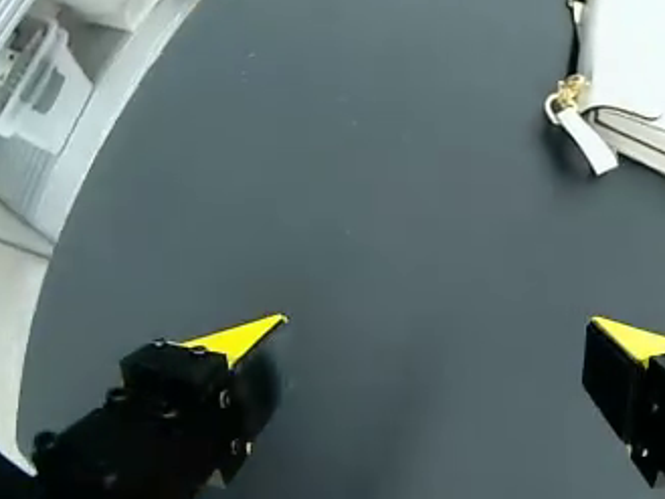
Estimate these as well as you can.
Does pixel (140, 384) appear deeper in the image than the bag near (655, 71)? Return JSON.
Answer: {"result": false}
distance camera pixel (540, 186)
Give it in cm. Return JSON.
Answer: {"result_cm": 28.2}
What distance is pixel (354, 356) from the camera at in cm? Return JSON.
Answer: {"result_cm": 27.4}
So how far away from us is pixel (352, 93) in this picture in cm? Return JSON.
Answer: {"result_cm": 30.9}
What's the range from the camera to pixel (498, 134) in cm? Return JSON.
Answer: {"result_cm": 29.2}
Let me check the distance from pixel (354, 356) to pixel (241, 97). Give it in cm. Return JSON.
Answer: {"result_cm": 20.9}
